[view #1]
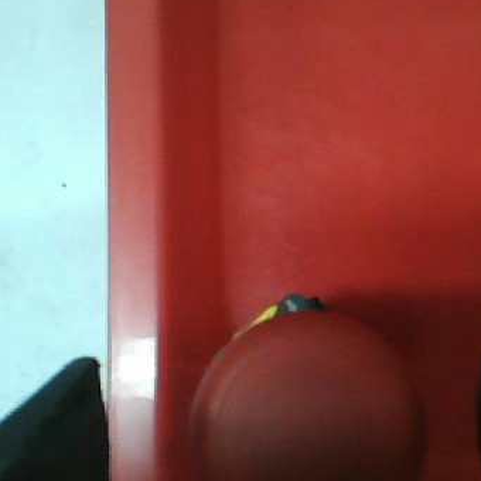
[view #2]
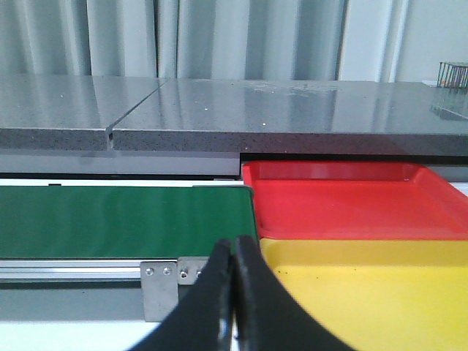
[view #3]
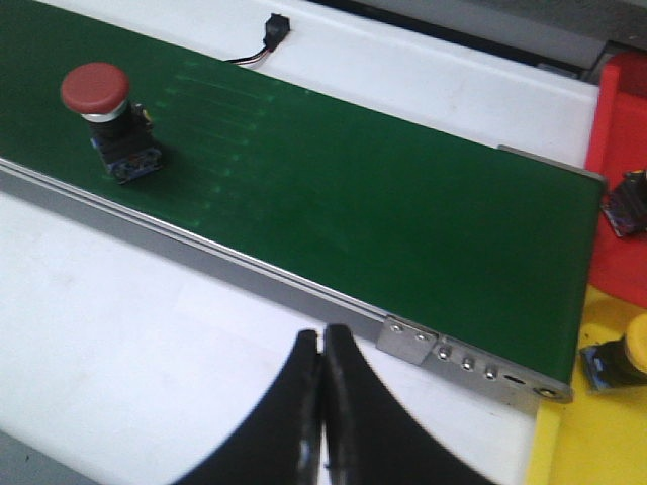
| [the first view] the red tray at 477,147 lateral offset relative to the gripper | 47mm to the right. |
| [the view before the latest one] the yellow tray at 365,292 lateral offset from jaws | 136mm to the right. |
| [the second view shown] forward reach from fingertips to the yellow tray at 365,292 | 214mm. |
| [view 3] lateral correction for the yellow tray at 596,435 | 179mm to the right. |
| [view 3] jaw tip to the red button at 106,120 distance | 246mm. |
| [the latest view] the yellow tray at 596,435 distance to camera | 332mm. |
